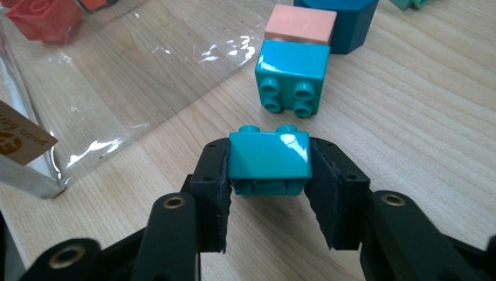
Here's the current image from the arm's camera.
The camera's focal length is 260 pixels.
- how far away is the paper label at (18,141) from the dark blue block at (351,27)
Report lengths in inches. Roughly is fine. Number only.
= 7
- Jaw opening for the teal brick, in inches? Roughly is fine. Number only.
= 1
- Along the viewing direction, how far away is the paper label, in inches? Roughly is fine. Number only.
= 5
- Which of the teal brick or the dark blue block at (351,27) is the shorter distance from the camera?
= teal brick
